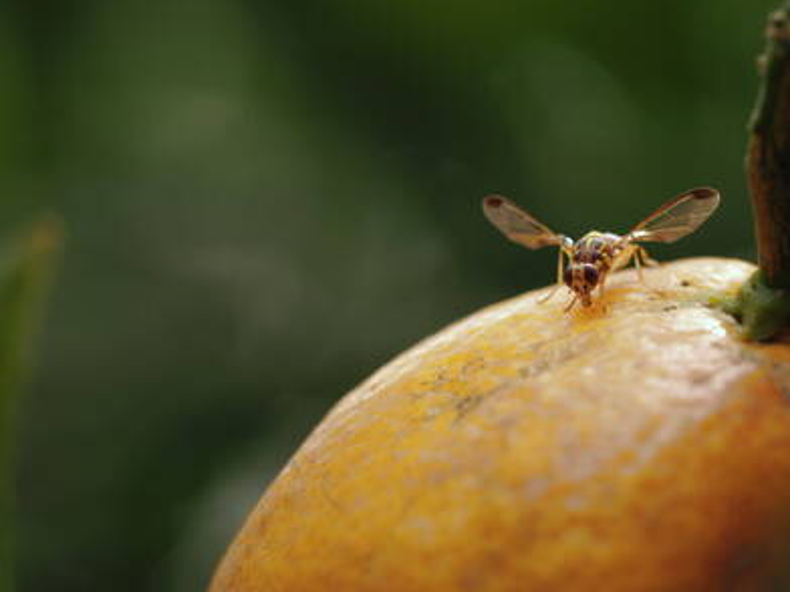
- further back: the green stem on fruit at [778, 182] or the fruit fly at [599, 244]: The fruit fly.
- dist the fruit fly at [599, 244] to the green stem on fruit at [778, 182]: 1 in.
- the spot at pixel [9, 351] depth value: 4 in.
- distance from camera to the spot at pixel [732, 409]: 3 in.
